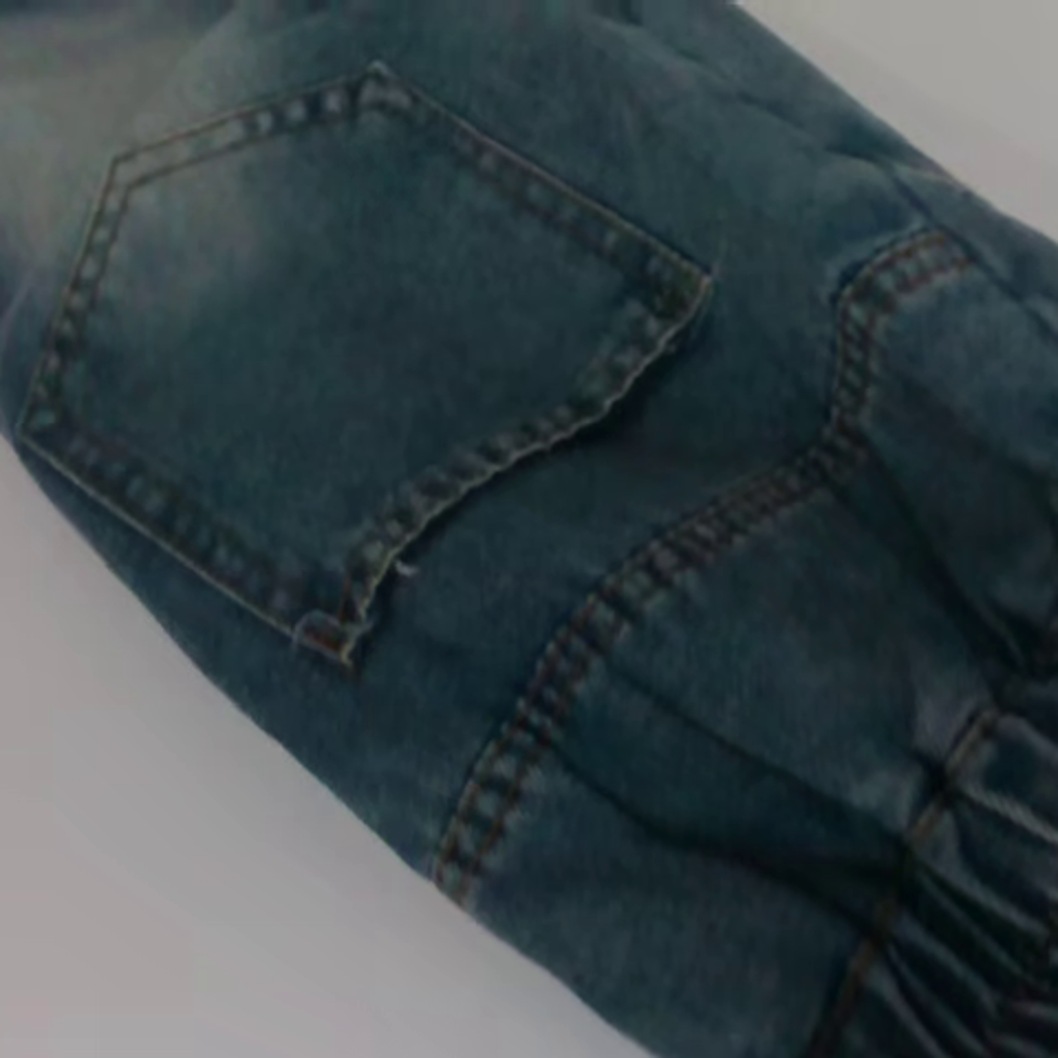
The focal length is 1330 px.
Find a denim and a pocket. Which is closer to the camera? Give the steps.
Denim: pixel (840, 754), depth ≈ 23.4 cm
Pocket: pixel (340, 309), depth ≈ 29.5 cm
Comparison: 23.4 < 29.5
Closer to the camera: denim
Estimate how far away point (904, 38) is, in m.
0.334
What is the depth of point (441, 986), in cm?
25.5
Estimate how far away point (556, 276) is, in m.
0.287
